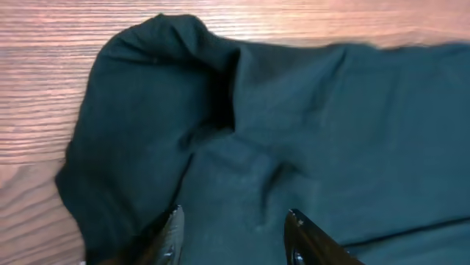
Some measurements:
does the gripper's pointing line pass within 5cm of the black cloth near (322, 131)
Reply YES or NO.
NO
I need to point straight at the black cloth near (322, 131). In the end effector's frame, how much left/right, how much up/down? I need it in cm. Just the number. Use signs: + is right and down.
[9, 4]
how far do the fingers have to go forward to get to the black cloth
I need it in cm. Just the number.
16
